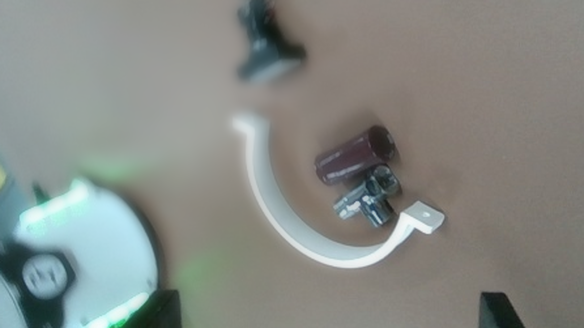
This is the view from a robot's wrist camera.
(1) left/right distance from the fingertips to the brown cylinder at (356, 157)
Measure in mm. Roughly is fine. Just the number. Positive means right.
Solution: 5
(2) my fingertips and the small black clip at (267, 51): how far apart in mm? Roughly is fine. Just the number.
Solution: 266
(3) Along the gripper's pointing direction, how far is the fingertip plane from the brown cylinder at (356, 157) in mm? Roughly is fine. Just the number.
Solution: 219
